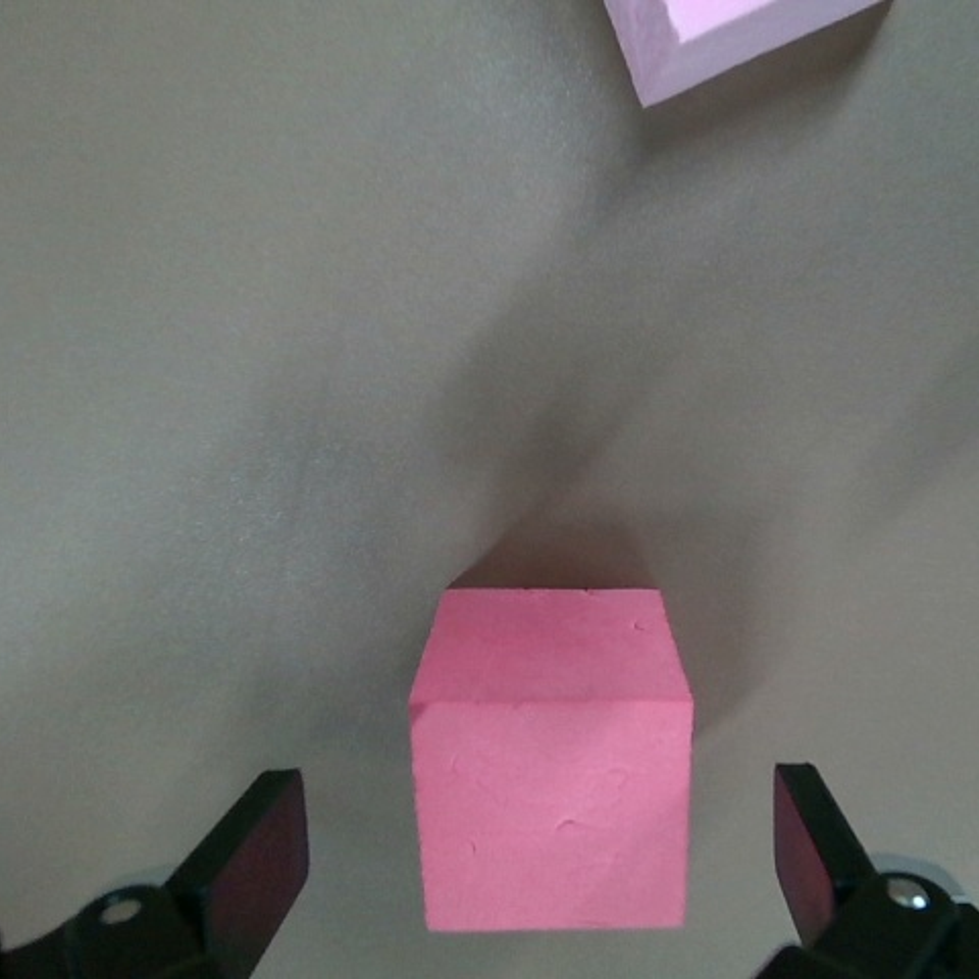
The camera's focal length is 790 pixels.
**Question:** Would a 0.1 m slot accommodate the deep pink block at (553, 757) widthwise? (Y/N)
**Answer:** Y

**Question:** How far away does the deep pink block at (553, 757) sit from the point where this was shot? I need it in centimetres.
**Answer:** 15.4 cm

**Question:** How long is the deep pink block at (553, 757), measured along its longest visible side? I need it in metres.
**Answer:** 0.078 m

